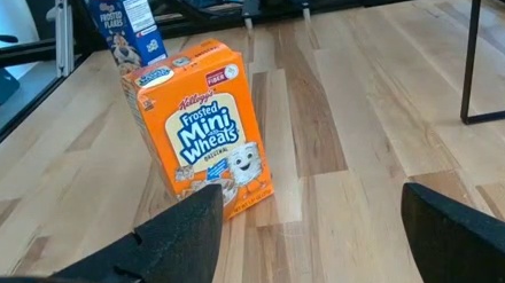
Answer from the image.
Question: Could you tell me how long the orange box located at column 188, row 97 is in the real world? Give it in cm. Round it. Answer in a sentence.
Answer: It's about 13 cm long.

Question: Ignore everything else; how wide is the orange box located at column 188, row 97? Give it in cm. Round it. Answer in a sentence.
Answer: I'd estimate 7 cm.

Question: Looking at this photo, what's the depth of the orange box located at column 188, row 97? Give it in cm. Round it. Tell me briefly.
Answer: About 24 cm.

